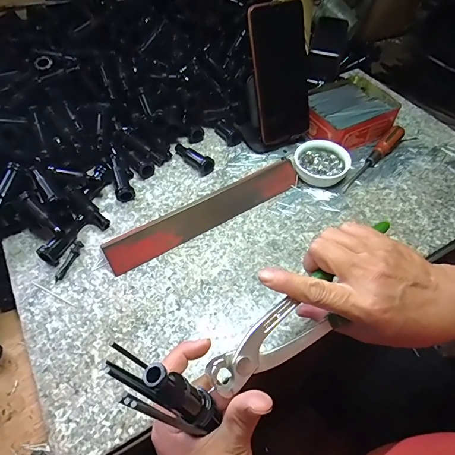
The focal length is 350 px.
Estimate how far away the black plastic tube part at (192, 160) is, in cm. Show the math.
Opposite edges: (177, 143), (211, 172)
Physical size parallel to the image plane ≈ 6.2 cm
Apparent size = √((211 − 177)² + (172 − 143)²) = 45 px
Depth = focal length × physical size / apparent size = 350 × 6.2 / 45 = 48.2 cm
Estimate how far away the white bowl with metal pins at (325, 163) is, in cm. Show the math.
Opposite edges: (293, 163), (351, 163)
Physical size parallel to the image plane ≈ 7.8 cm
Apparent size = 351 − 293 = 58 px
Depth = focal length × physical size / apparent size = 350 × 7.8 / 58 = 47.1 cm
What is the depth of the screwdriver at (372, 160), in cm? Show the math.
Opposite edges: (403, 129), (343, 191)
Physical size parallel to the image plane ≈ 12.0 cm
Apparent size = √((403 − 343)² + (191 − 129)²) = 86 px
Depth = focal length × physical size / apparent size = 350 × 12.0 / 86 = 48.8 cm
